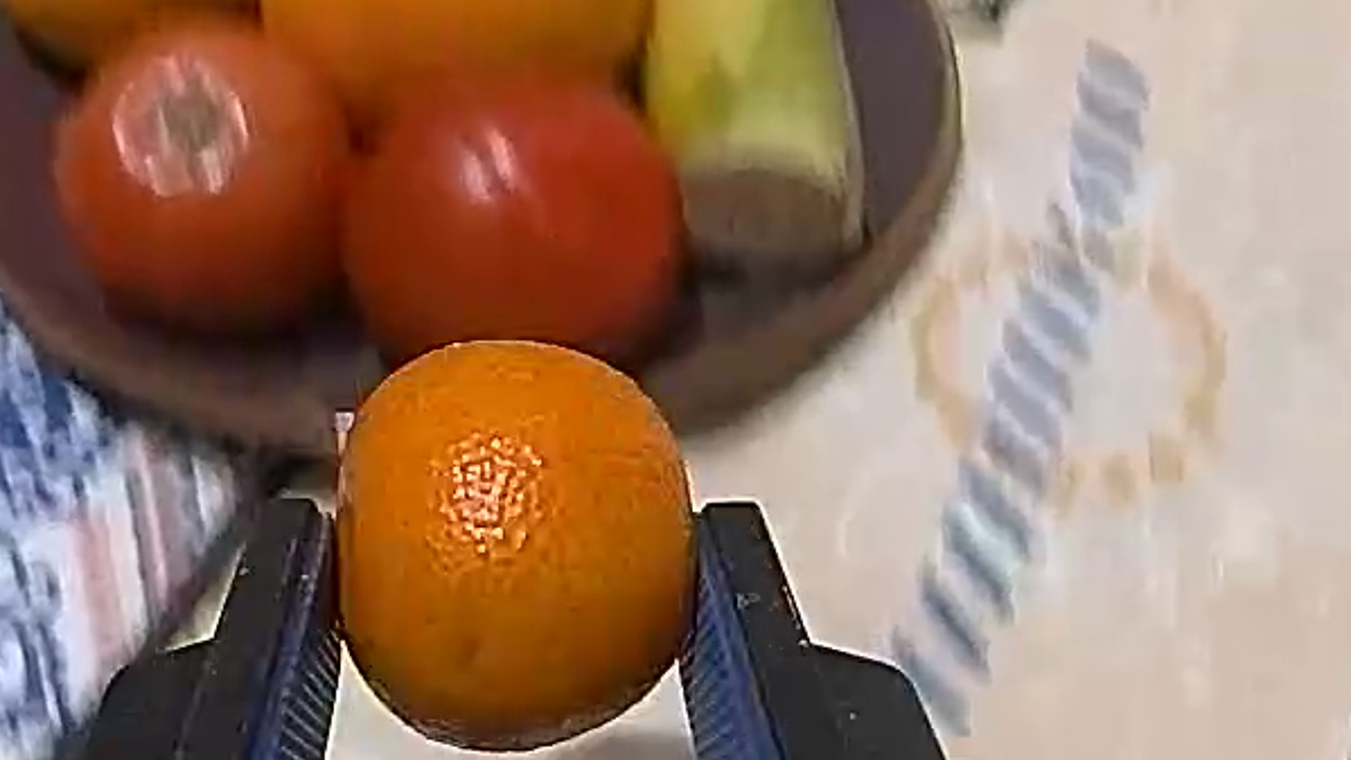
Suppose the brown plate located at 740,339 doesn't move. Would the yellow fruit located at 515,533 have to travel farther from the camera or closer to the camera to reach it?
farther

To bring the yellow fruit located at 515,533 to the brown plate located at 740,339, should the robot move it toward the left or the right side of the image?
right

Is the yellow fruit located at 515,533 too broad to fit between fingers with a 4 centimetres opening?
no

